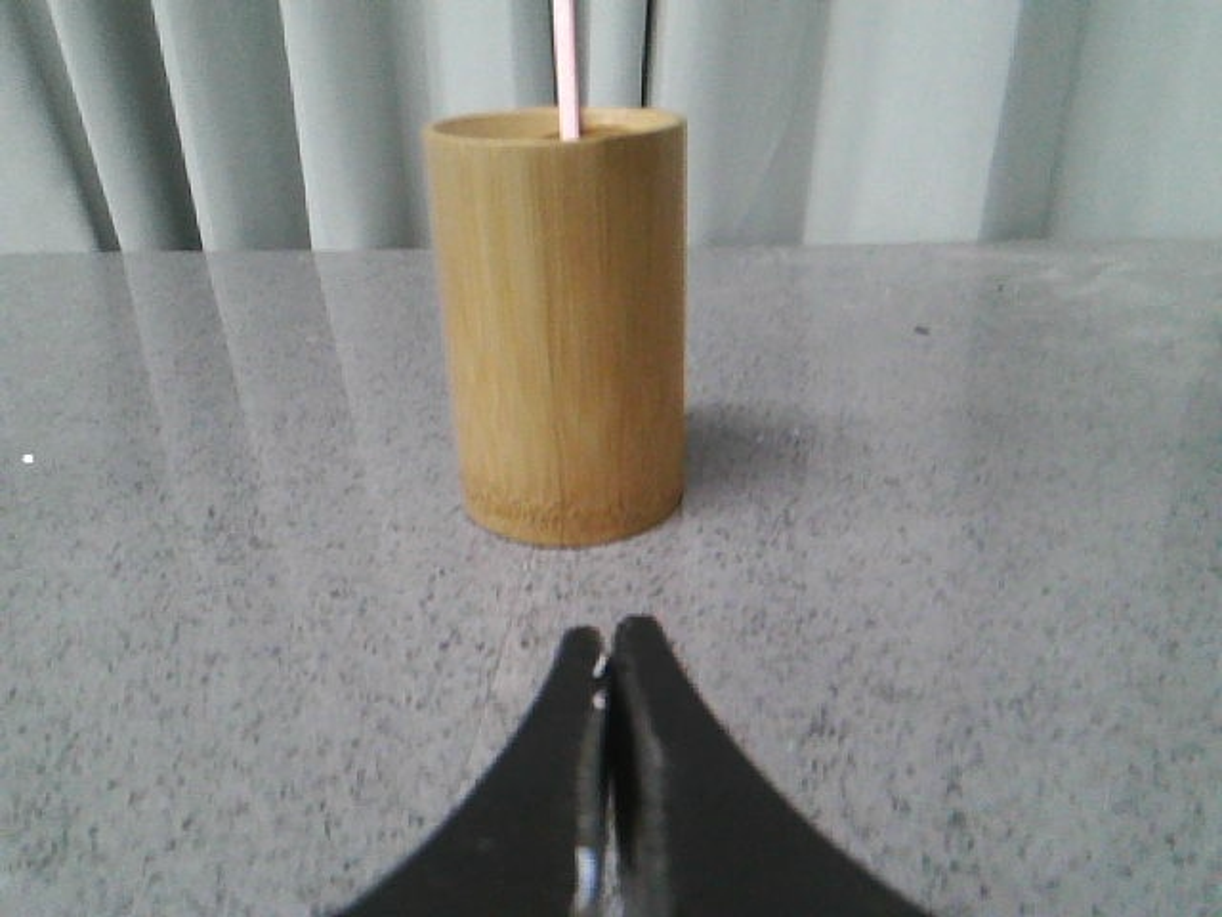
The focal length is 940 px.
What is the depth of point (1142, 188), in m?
0.656
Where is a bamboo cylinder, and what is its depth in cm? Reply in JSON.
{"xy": [558, 237], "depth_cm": 25.7}
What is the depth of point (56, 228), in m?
0.706
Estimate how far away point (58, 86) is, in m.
0.680
